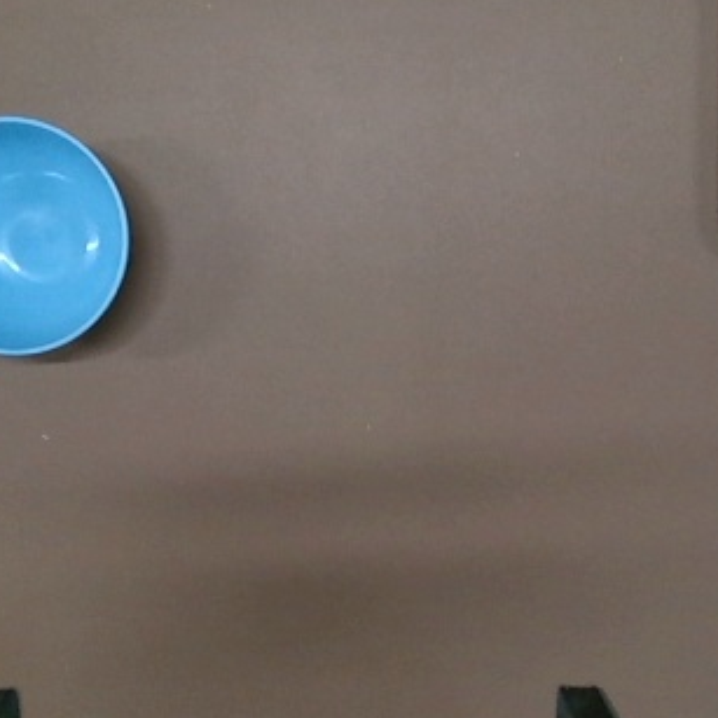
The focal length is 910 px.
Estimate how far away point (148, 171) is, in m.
0.556
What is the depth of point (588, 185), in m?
0.552
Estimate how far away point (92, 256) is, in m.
0.548
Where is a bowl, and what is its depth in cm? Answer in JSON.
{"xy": [10, 218], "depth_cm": 54.8}
